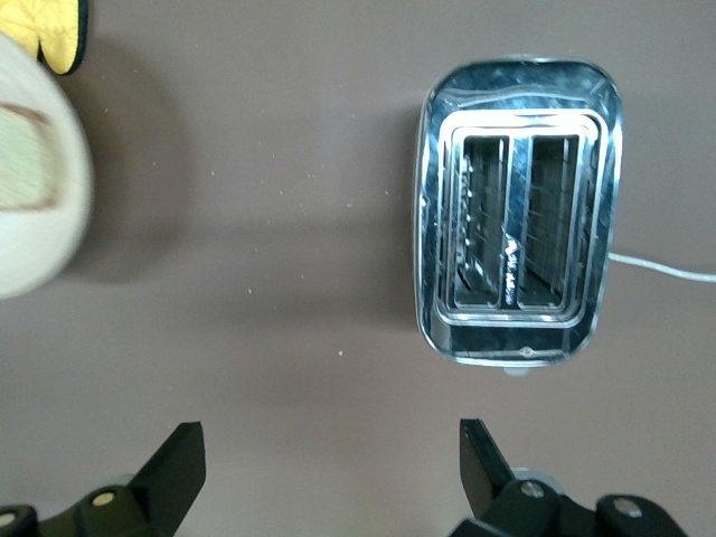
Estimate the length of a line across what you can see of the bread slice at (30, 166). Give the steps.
Actual size ≈ 12.1 cm
Endpoints: (30, 109), (30, 209)
Size in the image = 209 - 109 = 100 px
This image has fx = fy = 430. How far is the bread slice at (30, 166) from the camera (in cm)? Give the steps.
Distance = focal length × actual size / size in the image = 430 × 12.1 / 100 = 52.0 cm
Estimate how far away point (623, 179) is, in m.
0.494
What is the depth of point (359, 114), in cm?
50.3
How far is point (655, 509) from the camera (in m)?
0.095
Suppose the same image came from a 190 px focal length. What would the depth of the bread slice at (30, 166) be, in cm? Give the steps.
Distance = focal length × actual size / size in the image = 190 × 12.1 / 100 = 23.0 cm
